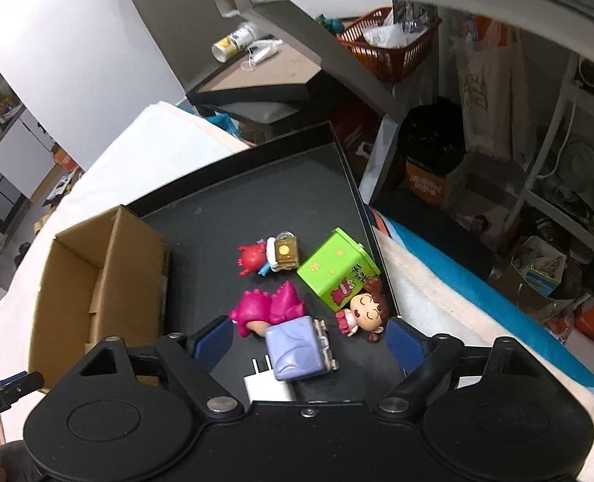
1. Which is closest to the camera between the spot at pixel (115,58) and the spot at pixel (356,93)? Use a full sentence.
Of the spot at pixel (356,93) and the spot at pixel (115,58), the one nearer the lens is the spot at pixel (356,93).
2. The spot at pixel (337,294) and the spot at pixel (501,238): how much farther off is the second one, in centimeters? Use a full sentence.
Compared with the spot at pixel (337,294), the spot at pixel (501,238) is farther from the lens by 36.2 cm.
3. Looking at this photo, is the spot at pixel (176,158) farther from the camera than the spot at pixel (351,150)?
No.
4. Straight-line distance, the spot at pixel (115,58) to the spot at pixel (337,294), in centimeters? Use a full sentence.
In the real scene, the spot at pixel (115,58) and the spot at pixel (337,294) are separated by 169.8 cm, point to point.
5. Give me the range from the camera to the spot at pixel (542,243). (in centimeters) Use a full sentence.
Judging by eye, the spot at pixel (542,243) is 41.5 cm from the camera.
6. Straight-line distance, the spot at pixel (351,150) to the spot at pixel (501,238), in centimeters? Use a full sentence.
distance from the spot at pixel (351,150) to the spot at pixel (501,238) is roughly 43.4 cm
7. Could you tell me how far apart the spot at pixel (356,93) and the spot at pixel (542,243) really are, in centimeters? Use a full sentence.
The spot at pixel (356,93) and the spot at pixel (542,243) sit about 45.6 cm from each other.
